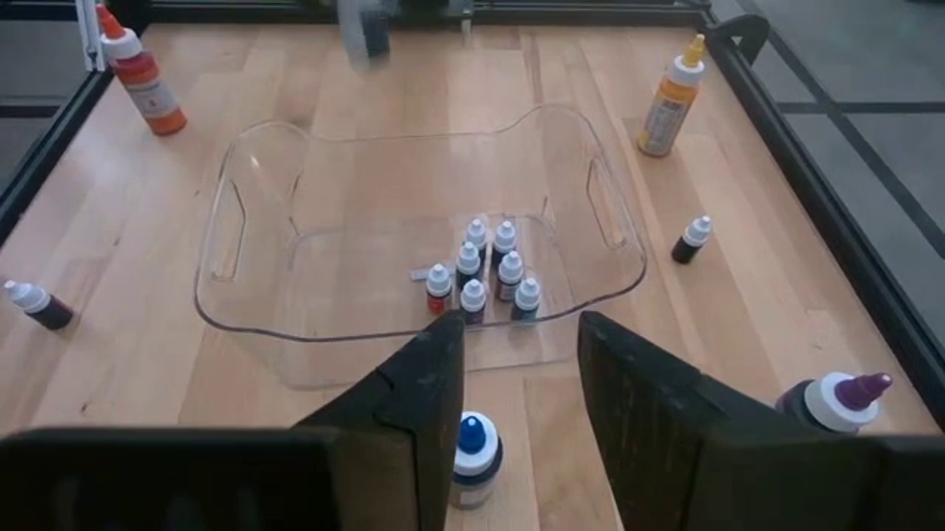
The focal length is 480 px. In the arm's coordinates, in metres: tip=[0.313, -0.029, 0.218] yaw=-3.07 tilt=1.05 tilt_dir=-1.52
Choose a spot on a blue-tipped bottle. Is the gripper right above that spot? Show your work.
Blue-tipped bottle: at (473, 450)
Going straight down, the gripper lands: below the image
Error right in the image ≈ -0.005 m
Error up in the image ≈ 0.023 m
Image right, in the arm's axes = (cos(yaw), sin(yaw)) = (cos(-3.07), sin(-3.07)) = (-0.997, -0.072)
Image up, in the arm's axes = (-sin(yaw), cos(yaw)) = (0.072, -0.997)
Move = error right × image right + error up × image up = -0.005 × (-0.997, -0.072) + 0.023 × (0.072, -0.997) = (0.007, -0.023) m
New position = tip + move = (0.313, -0.029) + (0.007, -0.023) = (0.320, -0.052) m
Length of the move = √(0.007² + (-0.023)²) = 0.024 m
Lined up (within 0.02 m)? 0.024 ≥ 0.02, so no
